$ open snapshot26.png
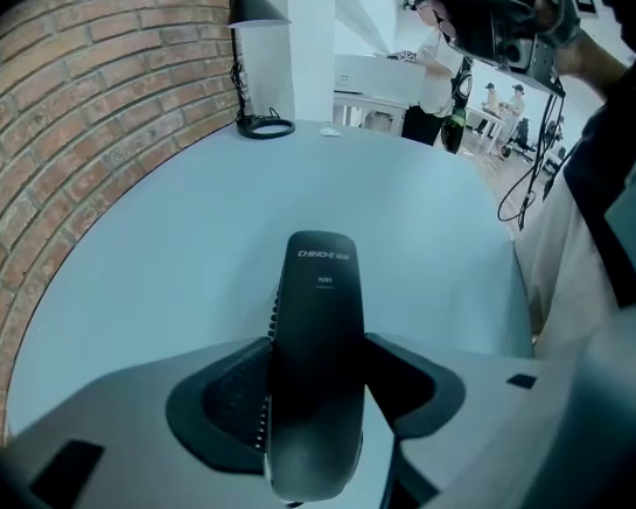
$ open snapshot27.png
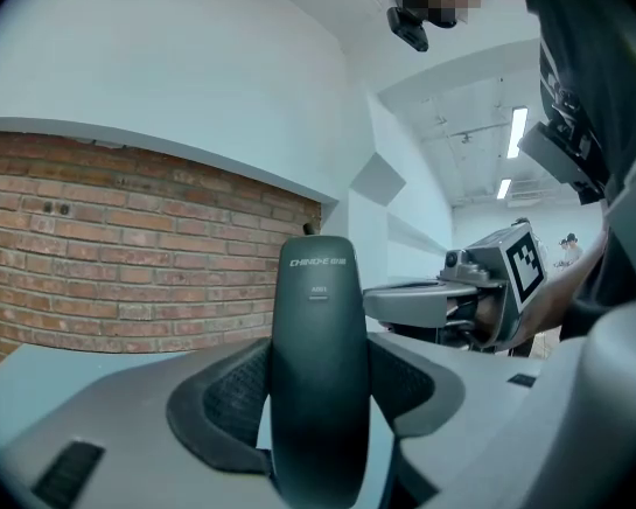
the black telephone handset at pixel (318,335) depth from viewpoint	9.7 centimeters
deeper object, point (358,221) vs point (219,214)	point (358,221)
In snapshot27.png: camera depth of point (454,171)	263.5 centimeters
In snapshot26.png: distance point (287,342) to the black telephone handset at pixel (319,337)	1.9 centimeters
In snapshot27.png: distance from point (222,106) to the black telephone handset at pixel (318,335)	68.8 centimeters
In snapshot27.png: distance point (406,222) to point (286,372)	159.1 centimeters
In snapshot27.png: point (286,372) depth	9.3 centimeters
